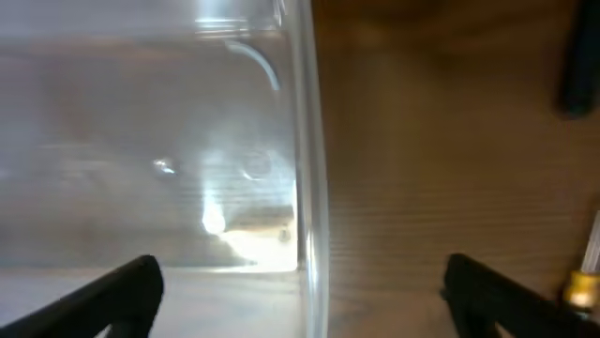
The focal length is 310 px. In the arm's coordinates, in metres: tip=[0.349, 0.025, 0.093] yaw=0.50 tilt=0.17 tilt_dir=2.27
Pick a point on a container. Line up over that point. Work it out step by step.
Container: pixel (163, 158)
Going straight down, the gripper lands at: (303, 178)
Gap right in the image ≈ -0.094 m
Gap up in the image ≈ 0.012 m
Image right, in the arm's axes = (cos(yaw), sin(yaw)) = (cos(0.50), sin(0.50)) = (0.878, 0.479)
Image up, in the arm's axes = (-sin(yaw), cos(yaw)) = (-0.479, 0.878)
Move = gap right × image right + gap up × image up = -0.094 × (0.878, 0.479) + 0.012 × (-0.479, 0.878) = (-0.088, -0.034) m
Target = tip + move = (0.349, 0.025) + (-0.088, -0.034) = (0.261, -0.009) m
Length of the move = √((-0.088)² + (-0.034)²) = 0.094 m
Lined up before moving (within 0.02 m)? 0.094 ≥ 0.02, so no
